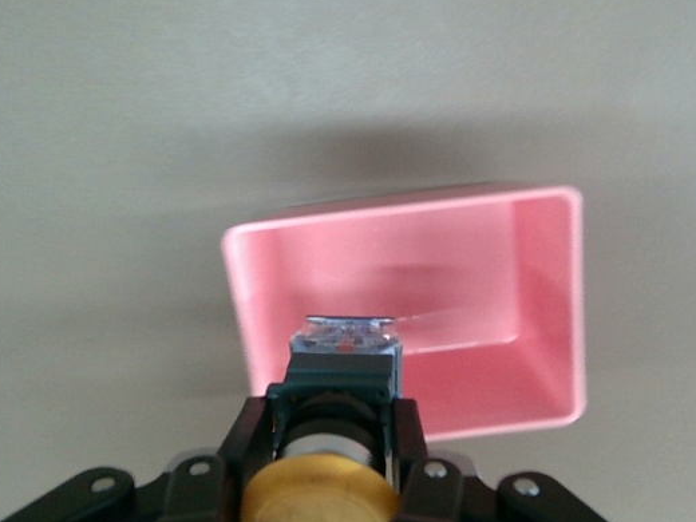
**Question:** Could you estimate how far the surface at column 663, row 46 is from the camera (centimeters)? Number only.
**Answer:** 25.4

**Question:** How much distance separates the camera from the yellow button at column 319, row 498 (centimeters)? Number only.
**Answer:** 11.7

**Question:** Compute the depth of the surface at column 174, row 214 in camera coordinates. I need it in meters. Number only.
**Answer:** 0.284

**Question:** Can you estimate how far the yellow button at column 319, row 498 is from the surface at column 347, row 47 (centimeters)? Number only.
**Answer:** 21.4

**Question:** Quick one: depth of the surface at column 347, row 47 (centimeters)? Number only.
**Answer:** 25.8

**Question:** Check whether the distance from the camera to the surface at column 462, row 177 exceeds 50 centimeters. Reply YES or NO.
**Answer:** NO

